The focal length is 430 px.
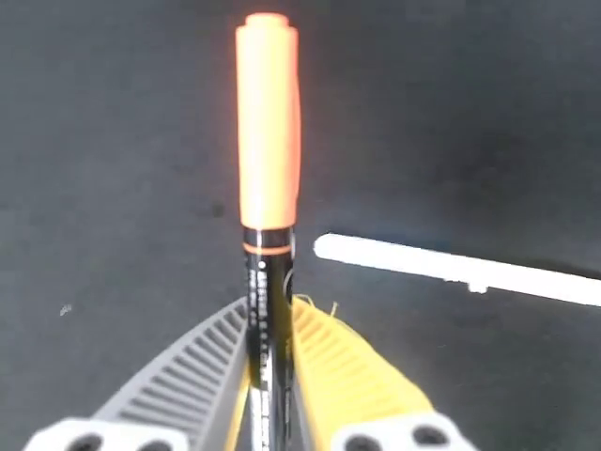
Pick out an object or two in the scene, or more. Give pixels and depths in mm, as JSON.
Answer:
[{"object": "orange cap", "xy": [268, 123], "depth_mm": 98}, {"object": "white pen", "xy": [451, 268], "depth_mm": 218}]

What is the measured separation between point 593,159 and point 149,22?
215 mm

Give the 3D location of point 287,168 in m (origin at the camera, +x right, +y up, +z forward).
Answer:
(-0.001, 0.012, 0.103)

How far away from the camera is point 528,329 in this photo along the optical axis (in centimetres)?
22.4

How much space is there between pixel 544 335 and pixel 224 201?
181 millimetres

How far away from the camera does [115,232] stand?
237mm

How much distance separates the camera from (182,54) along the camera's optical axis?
20.4 cm

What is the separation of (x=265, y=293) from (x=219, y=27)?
14.1cm

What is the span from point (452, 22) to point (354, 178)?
8.0 centimetres

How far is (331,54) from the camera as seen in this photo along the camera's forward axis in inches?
7.70

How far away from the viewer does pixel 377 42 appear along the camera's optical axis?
19.2 centimetres

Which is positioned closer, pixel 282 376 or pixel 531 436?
pixel 282 376

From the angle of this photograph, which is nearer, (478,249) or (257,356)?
(257,356)

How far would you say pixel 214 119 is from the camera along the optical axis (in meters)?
0.211

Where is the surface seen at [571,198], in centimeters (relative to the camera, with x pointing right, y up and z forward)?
(13.2, 1.0, 20.1)

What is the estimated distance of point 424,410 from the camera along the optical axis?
3.36 inches

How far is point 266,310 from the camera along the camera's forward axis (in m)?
0.112
